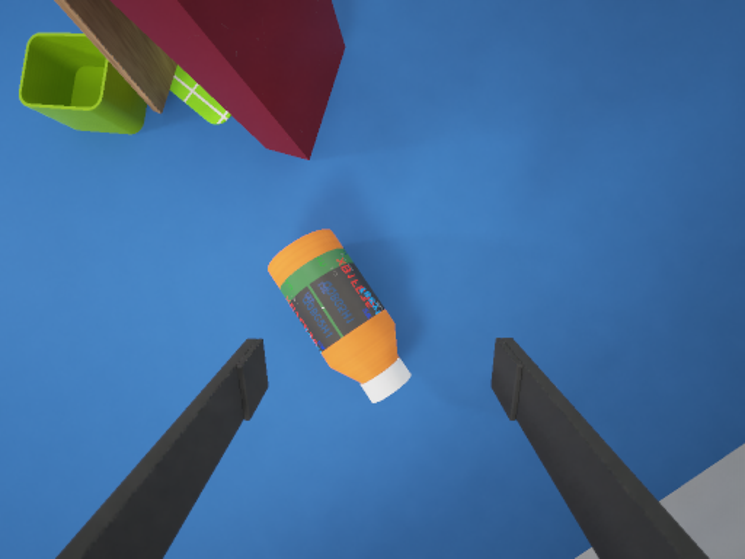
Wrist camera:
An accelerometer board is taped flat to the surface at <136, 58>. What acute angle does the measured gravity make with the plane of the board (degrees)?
roughly 26°
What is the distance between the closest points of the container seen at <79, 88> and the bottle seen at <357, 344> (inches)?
roughly 6.9 in
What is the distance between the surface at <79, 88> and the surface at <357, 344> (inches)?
roughly 12.7 in
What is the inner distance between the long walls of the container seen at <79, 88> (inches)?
roughly 2.0 in
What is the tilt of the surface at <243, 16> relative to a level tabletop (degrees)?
roughly 90°
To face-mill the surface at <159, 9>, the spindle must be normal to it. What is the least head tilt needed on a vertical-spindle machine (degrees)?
roughly 90°
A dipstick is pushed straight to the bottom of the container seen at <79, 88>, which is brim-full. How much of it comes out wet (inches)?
roughly 1.3 in
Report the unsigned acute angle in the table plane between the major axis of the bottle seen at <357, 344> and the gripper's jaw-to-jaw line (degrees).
roughly 56°
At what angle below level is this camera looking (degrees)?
roughly 81°
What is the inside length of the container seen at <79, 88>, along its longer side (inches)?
roughly 2.7 in
